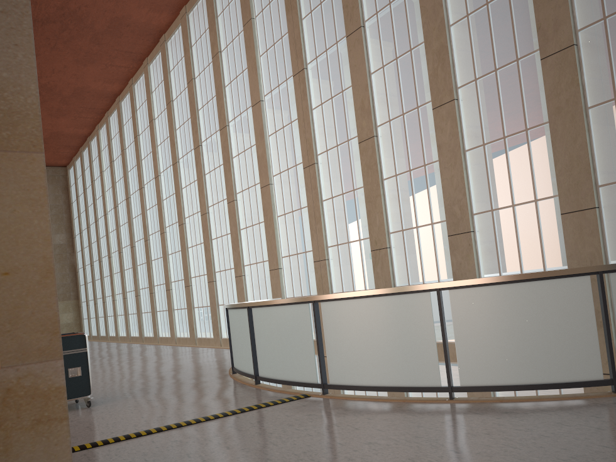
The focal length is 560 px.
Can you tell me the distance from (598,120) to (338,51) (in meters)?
9.61

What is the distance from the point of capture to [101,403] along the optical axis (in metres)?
11.4

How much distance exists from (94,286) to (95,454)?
150ft

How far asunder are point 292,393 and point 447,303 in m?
6.75

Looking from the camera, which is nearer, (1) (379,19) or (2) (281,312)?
(2) (281,312)

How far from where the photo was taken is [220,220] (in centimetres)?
2744

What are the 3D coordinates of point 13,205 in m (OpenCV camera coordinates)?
(-2.85, -0.24, 5.40)

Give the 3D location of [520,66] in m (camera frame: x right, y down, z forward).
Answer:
(4.99, -3.83, 13.36)

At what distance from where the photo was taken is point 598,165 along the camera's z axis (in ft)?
38.8

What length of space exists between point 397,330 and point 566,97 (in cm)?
707

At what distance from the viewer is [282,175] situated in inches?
884

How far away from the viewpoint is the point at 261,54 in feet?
77.1

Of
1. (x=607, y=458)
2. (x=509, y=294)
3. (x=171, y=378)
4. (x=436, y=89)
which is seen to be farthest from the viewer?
(x=436, y=89)

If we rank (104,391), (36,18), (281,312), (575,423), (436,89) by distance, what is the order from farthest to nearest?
(36,18)
(436,89)
(104,391)
(281,312)
(575,423)

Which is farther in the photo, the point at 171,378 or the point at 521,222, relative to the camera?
the point at 171,378

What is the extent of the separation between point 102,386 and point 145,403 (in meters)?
3.99

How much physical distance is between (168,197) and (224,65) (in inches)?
395

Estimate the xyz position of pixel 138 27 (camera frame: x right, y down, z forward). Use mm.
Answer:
(-9322, -11131, 31434)

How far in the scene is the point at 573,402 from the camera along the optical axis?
7249 millimetres

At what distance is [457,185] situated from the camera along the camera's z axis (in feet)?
48.6

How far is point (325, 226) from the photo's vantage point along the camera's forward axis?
20.1m

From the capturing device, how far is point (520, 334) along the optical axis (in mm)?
7804

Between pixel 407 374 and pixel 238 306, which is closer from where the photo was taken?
pixel 407 374
